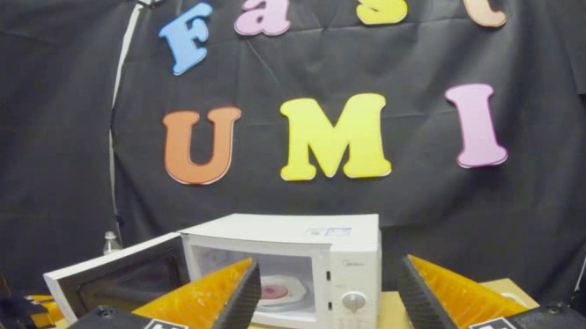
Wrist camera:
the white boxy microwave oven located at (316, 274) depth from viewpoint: 0.482 metres.
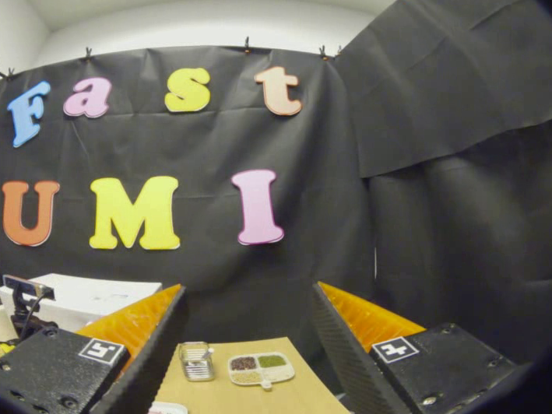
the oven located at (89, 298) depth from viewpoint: 0.430 metres.
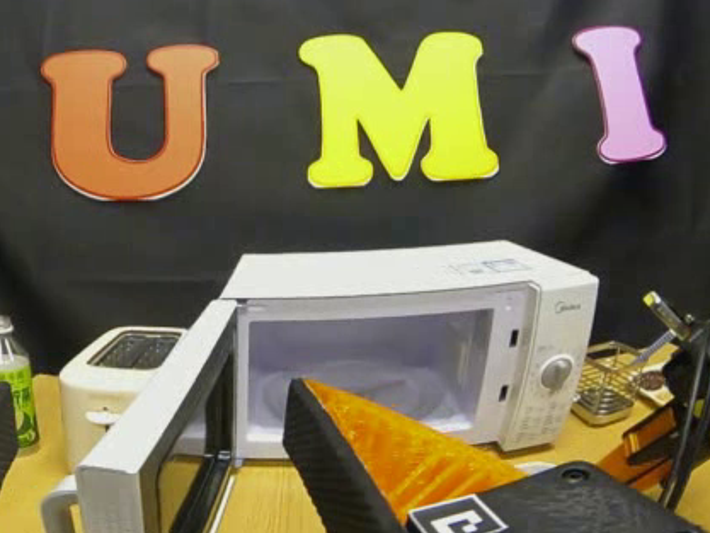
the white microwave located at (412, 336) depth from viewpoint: 0.672 metres.
